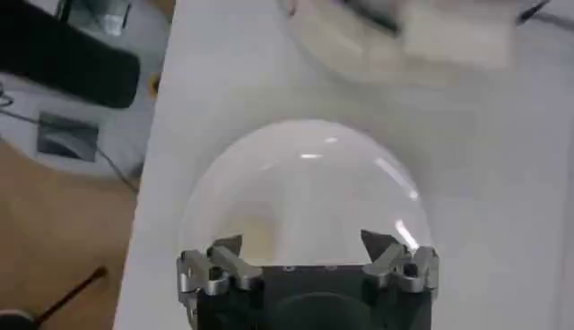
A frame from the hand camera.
Input: Which is closer: point (25, 85), the plate at (305, 180)?
(a) point (25, 85)
(b) the plate at (305, 180)
Output: (b)
Input: Which is closer: point (95, 195), point (339, 223)?
(a) point (339, 223)
(b) point (95, 195)
Output: (a)
Input: Which is closer: point (467, 290), point (57, 55)?
(a) point (467, 290)
(b) point (57, 55)
Output: (a)
Input: Guess how far point (515, 299) is from the lens.
(a) 16 inches
(b) 9 inches
(c) 5 inches
(d) 3 inches
Output: (a)
Input: Estimate the distance between the camera and point (450, 199).
(a) 16 inches
(b) 8 inches
Output: (a)
